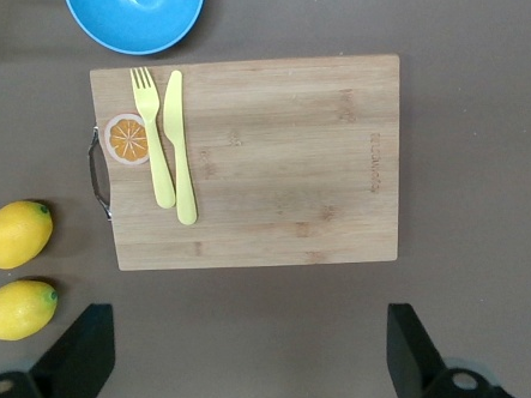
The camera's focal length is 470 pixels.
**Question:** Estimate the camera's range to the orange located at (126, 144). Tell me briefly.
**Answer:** Roughly 51 centimetres from the viewpoint.

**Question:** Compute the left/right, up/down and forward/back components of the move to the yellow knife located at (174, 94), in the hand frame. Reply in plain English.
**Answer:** 10 centimetres left, 8 centimetres up and 34 centimetres forward to reach the yellow knife located at (174, 94).

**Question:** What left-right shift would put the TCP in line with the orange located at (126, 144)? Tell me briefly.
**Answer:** Estimate: 16 centimetres left.

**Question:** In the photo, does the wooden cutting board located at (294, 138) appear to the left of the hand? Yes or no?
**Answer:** no

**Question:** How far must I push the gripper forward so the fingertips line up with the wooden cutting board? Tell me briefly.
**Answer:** About 35 centimetres.

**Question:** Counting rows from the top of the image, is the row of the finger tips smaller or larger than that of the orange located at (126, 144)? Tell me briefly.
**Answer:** The row number is larger for the finger tips.

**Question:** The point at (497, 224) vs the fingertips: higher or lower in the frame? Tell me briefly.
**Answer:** In the frame, the point at (497, 224) appears higher than the fingertips.

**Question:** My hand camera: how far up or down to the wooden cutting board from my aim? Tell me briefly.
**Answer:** A correction of 3 centimetres up.

